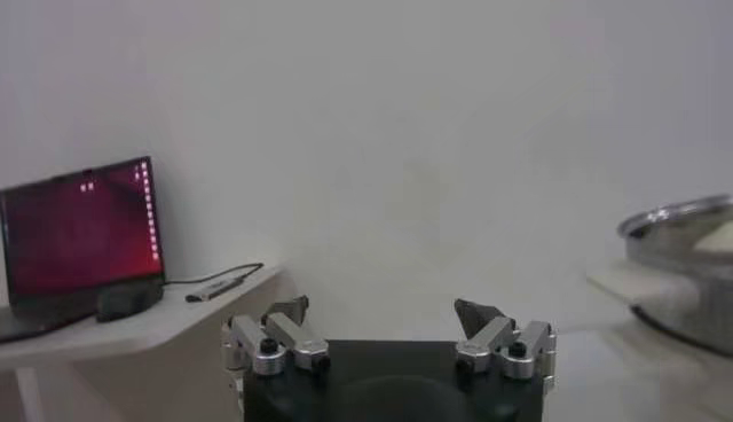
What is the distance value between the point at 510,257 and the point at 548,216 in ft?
0.307

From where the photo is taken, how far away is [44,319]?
57.1 centimetres

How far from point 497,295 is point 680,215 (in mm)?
320

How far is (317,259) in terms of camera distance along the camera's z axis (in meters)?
0.719

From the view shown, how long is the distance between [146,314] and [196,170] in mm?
330

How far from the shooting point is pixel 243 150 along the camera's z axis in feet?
2.378

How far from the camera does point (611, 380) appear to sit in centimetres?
49.4

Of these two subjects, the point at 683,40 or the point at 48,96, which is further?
the point at 48,96

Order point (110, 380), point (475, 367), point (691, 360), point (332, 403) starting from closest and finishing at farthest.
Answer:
point (332, 403) < point (475, 367) < point (691, 360) < point (110, 380)

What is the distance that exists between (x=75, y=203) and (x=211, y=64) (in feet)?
1.350

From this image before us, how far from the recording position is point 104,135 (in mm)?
783

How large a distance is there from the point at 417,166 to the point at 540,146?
206 millimetres

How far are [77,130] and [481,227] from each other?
2.804ft

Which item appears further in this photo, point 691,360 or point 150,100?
point 150,100

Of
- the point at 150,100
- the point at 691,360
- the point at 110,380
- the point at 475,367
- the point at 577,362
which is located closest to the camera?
the point at 475,367

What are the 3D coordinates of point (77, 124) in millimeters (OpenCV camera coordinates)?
(-620, -187, 794)

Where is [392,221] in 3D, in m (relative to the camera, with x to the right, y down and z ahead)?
(0.043, 0.017, 0.684)

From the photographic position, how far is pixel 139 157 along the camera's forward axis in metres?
0.755

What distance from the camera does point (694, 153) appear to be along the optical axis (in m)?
0.583

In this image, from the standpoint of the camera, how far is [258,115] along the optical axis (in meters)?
0.711

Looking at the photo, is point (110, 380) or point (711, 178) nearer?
point (711, 178)

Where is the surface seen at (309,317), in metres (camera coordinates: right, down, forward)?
(-0.114, 0.203, 0.735)

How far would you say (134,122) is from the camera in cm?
76.6
